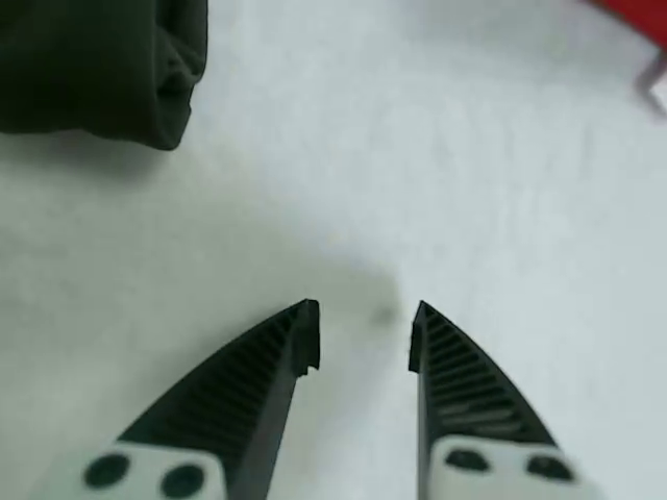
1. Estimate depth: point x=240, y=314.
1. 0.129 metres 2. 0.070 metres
1. 0.129 metres
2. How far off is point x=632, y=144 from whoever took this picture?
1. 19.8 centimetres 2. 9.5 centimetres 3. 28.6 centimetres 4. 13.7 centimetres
4. 13.7 centimetres
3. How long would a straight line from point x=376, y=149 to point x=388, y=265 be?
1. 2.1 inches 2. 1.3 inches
2. 1.3 inches
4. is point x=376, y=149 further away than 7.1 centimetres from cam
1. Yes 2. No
1. Yes
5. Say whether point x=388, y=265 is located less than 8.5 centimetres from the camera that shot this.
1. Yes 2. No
2. No
